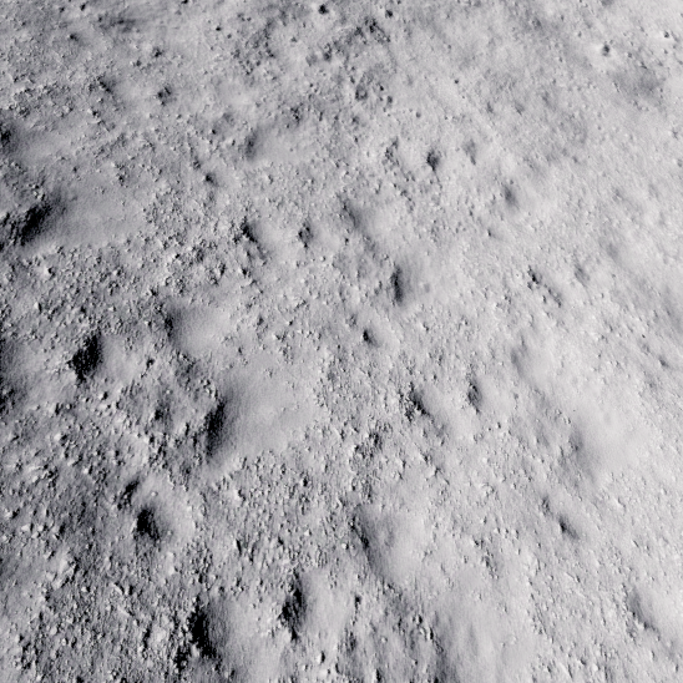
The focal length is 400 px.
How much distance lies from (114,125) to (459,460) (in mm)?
8284

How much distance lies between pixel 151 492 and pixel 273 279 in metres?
3.68

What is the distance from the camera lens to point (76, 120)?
23.0ft

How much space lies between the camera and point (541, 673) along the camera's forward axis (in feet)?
16.2

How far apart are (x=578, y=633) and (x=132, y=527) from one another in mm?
5898

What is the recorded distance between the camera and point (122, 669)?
3.86 meters

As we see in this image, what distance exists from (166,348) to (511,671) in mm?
6142

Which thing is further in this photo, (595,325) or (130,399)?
(595,325)

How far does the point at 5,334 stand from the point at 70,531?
8.70 feet

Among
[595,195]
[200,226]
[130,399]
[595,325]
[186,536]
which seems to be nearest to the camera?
[186,536]

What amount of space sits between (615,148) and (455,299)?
781cm

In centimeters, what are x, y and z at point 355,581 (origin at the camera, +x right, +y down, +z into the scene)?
(18, 303, 493)

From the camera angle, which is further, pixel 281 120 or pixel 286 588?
pixel 281 120

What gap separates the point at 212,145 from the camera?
7792 mm

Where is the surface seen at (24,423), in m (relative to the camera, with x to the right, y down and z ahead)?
(-3.77, 0.97, 4.63)

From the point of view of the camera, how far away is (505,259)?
8465 mm

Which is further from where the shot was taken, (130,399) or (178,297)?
(178,297)

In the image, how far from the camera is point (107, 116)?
7.28 meters

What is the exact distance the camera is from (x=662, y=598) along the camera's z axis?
569 centimetres

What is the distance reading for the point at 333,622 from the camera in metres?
4.65

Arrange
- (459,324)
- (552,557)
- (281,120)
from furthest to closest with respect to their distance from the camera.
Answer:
1. (281,120)
2. (459,324)
3. (552,557)

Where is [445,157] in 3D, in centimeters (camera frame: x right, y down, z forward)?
(246, -435, 967)

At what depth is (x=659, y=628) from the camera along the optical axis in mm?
5495
